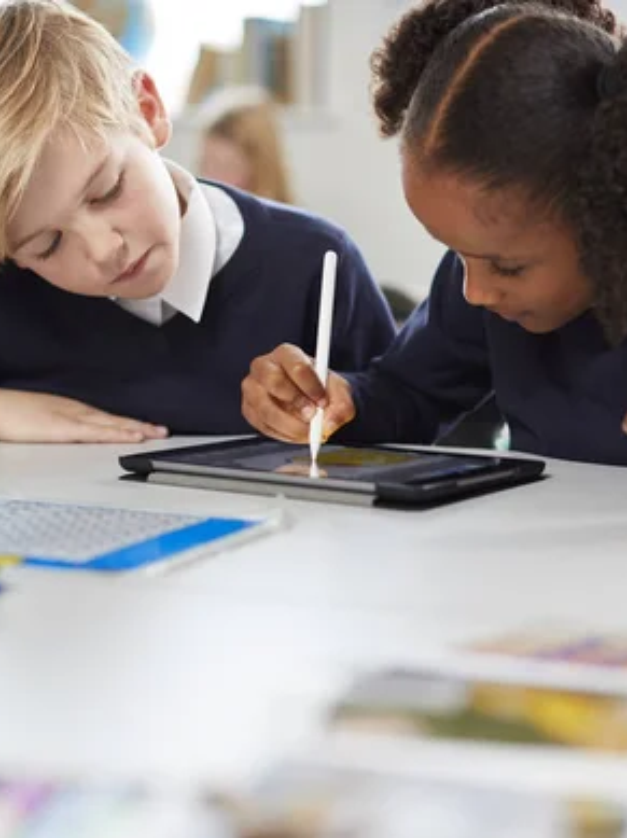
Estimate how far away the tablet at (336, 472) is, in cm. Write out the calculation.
Edge pixels: (120, 459), (525, 483)
Actual span ≈ 32.5 cm
Span in pixels = √((525 − 120)² + (483 − 459)²) = 406 px
Focal length ≈ 1510 px
Depth = focal length × actual span ÷ span in pixels = 1510 × 32.5 ÷ 406 = 120.9 cm
